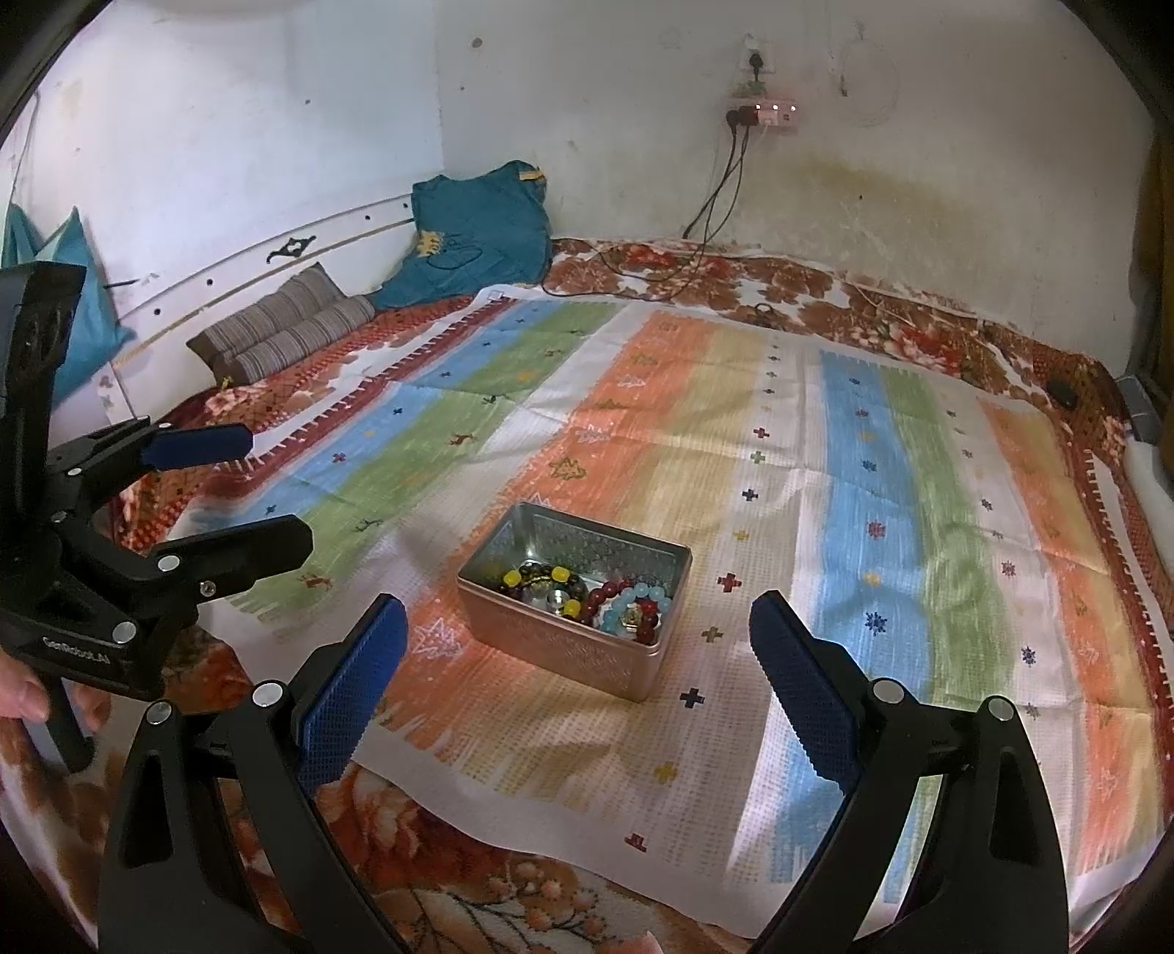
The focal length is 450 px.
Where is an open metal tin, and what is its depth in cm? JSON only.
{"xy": [624, 679], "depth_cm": 26.6}
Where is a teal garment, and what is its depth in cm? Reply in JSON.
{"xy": [470, 235], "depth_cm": 100.8}
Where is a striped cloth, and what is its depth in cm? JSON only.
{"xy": [918, 470], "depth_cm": 45.4}
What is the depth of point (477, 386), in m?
0.619
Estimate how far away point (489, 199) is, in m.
1.077
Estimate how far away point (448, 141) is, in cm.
110.5
